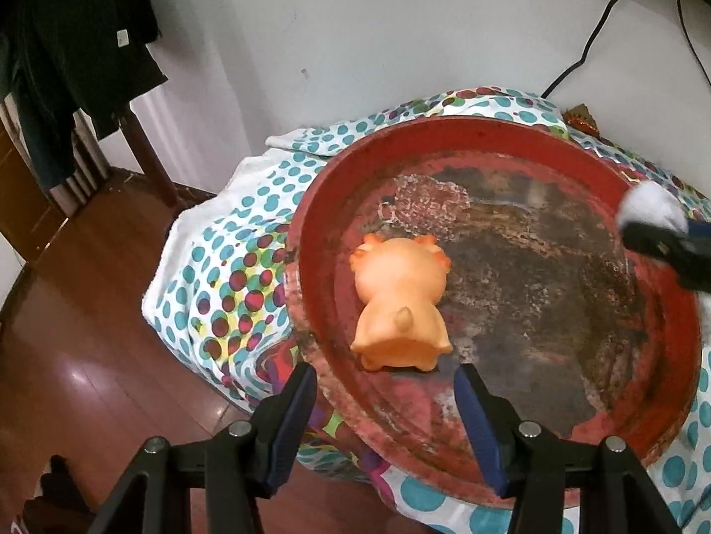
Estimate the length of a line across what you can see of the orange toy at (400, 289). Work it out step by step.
Physical span ≈ 7.0 cm
Opposite edges: (399, 238), (402, 366)
Apparent span = sqrt((402 - 399)^2 + (366 - 238)^2) = 128 px
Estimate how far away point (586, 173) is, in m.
0.25
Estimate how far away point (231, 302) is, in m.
0.33
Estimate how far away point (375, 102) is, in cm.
49.2
